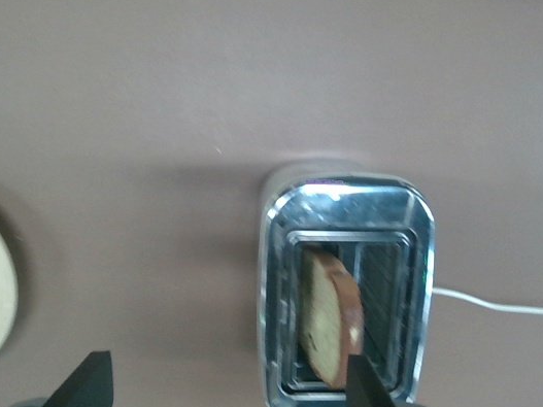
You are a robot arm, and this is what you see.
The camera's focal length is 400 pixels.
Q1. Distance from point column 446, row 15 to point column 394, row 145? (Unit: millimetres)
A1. 165mm

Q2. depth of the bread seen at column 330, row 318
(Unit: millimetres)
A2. 323mm

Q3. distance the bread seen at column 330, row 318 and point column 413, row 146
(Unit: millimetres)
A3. 292mm

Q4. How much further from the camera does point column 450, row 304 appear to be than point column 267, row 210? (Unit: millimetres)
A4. 207mm

